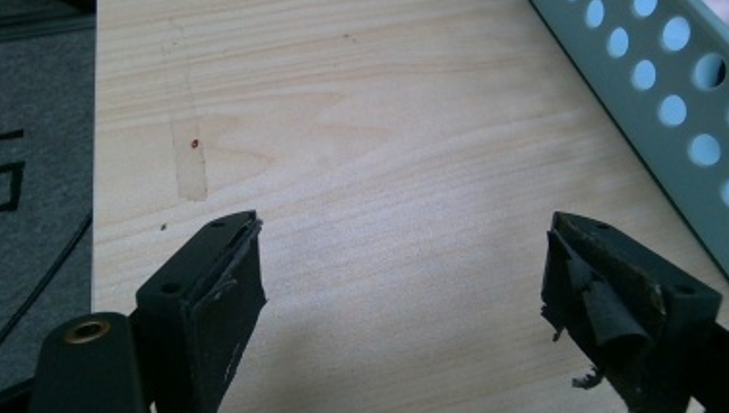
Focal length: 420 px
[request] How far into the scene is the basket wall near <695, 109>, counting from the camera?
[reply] That's 4.7 in.
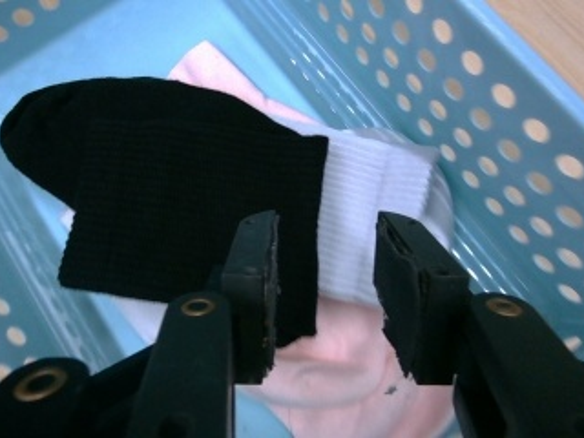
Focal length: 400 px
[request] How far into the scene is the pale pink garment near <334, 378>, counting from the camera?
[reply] That's 6.2 in.
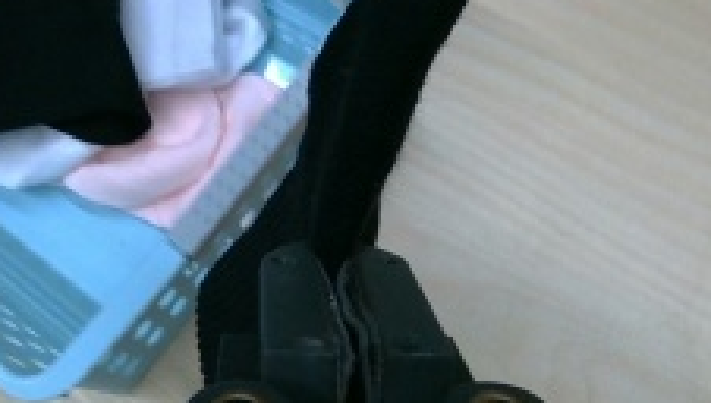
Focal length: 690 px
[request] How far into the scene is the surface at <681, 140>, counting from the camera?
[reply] That's 12.0 in.
